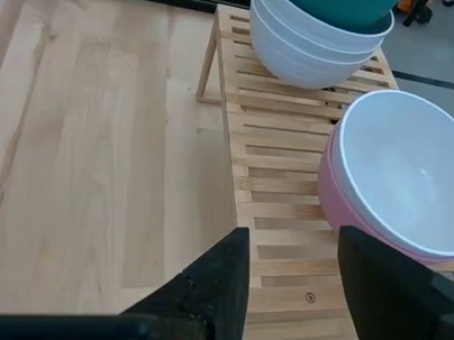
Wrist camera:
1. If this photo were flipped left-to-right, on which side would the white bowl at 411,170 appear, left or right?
left
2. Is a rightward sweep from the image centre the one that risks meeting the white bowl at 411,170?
yes
